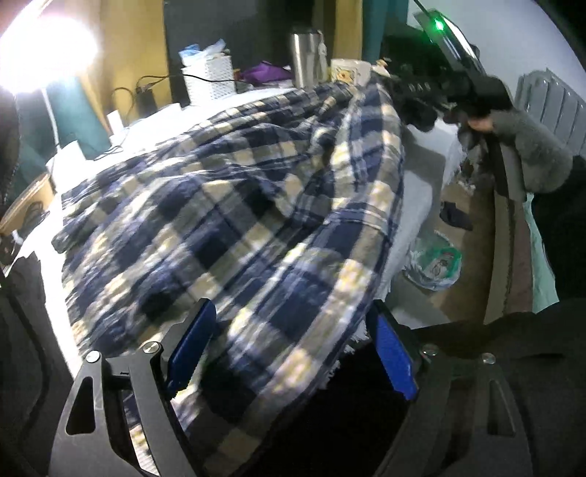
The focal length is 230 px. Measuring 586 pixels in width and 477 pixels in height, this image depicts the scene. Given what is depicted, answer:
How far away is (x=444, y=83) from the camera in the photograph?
127mm

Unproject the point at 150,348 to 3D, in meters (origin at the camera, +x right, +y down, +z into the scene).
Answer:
(-0.052, 0.039, 0.064)

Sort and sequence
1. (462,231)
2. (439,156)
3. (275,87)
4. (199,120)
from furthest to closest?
(462,231)
(275,87)
(199,120)
(439,156)

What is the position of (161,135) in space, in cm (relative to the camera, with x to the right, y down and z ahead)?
(-23.5, -19.3, 32.5)

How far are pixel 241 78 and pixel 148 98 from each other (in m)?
0.280

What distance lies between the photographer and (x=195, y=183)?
0.132 metres

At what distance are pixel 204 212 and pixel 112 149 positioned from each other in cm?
42.0

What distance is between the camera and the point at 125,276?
102 mm

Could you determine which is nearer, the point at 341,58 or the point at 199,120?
the point at 199,120

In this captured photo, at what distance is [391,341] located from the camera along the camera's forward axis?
0.078m

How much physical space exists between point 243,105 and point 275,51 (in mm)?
537

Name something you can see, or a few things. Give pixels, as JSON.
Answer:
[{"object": "grey sleeve", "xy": [531, 146]}]

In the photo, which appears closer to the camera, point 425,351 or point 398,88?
point 425,351

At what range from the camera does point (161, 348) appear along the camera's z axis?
65mm

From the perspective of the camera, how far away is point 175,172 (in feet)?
0.478

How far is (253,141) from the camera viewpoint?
17.3cm

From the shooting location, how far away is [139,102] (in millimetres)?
353

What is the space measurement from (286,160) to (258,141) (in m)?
0.029
